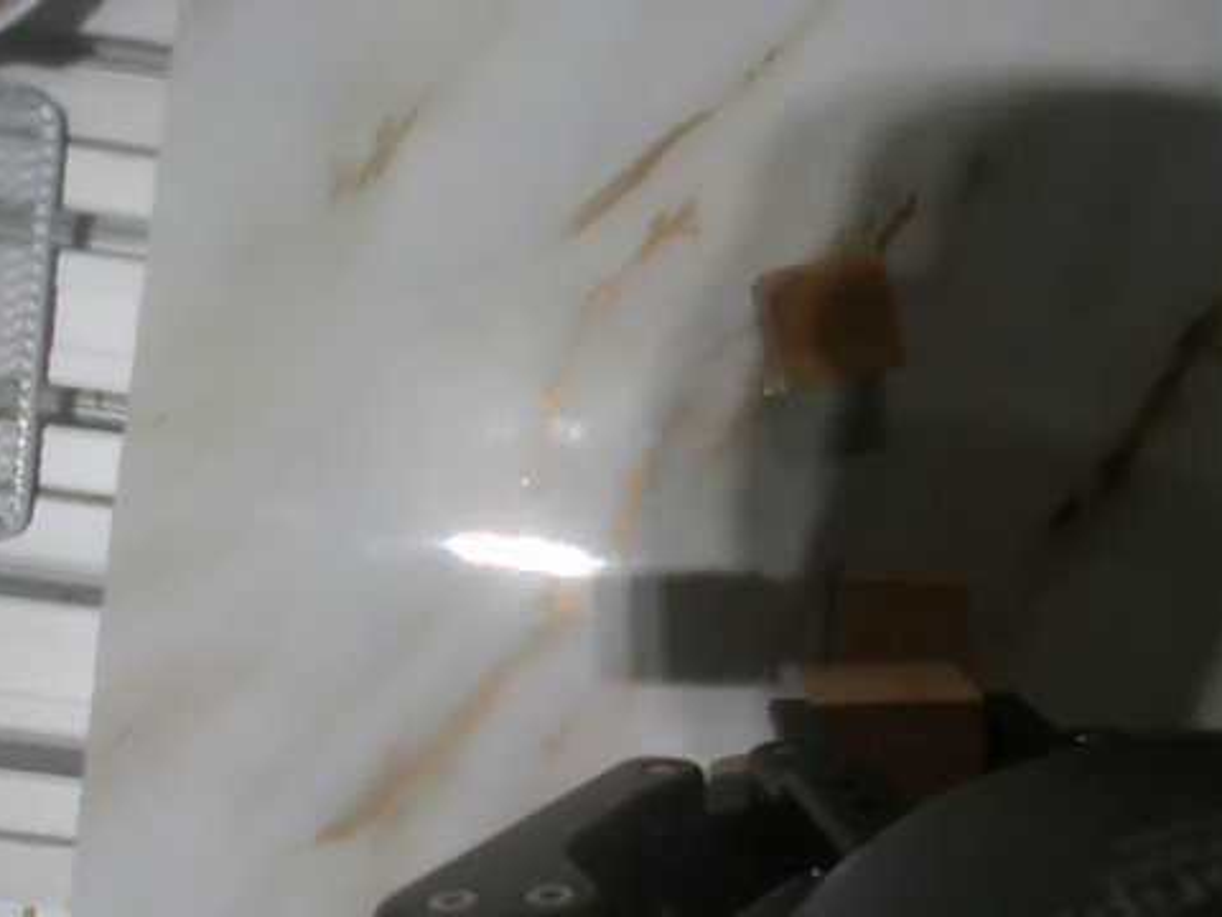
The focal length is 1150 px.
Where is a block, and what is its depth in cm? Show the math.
Location: (826, 309)
Edges: (768, 337), (892, 308)
Size in pixels = √((892 - 768)² + (337 - 308)²) = 127 px
True size ≈ 3.1 cm
Depth = focal length · true size / size in pixels = 1150 · 3.1 / 127 = 28.1 cm
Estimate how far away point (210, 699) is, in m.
0.303
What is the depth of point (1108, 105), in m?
0.310
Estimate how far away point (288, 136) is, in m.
0.300
